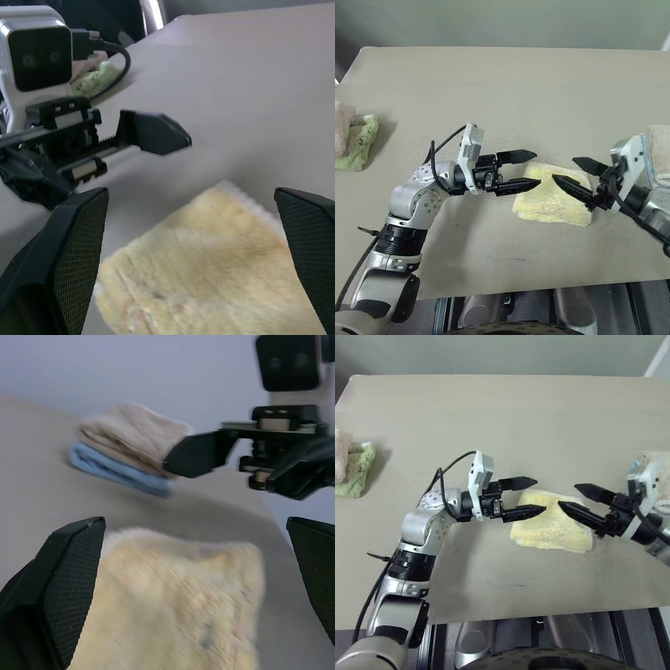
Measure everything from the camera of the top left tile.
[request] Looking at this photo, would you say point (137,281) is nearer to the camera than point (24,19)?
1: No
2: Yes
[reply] 1
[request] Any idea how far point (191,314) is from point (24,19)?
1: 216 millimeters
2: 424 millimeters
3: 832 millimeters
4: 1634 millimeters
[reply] 1
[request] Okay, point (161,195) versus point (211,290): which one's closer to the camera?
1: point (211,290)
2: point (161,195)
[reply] 1
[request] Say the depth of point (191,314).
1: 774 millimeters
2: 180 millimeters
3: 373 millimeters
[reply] 2
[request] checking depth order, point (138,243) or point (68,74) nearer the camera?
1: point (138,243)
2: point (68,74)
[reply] 2
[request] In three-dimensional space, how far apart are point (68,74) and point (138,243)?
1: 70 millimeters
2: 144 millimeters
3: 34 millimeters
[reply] 2
